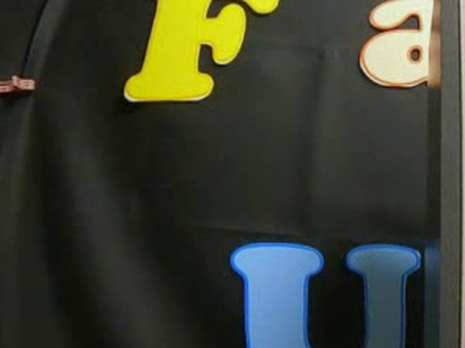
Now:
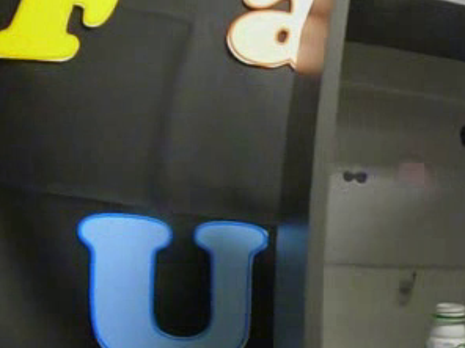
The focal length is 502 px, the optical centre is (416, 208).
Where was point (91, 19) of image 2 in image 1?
[221, 56]
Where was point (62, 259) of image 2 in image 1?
[218, 289]
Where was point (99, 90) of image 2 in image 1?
[241, 124]
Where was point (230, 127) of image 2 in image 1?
[375, 150]
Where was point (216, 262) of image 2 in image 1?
[368, 285]
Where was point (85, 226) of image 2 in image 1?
[237, 256]
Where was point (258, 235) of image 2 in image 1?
[410, 257]
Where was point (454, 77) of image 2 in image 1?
out of view
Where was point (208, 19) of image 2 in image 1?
[338, 45]
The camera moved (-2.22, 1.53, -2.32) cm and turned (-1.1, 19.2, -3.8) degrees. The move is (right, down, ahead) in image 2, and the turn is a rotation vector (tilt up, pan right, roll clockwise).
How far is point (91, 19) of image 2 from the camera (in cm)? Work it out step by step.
In image 1: (221, 56)
Lens distortion: too large to triangulate
Depth ≈ 70.8 cm
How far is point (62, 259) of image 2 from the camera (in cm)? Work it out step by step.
In image 1: (218, 289)
Lens distortion: too large to triangulate
Depth ≈ 67.1 cm
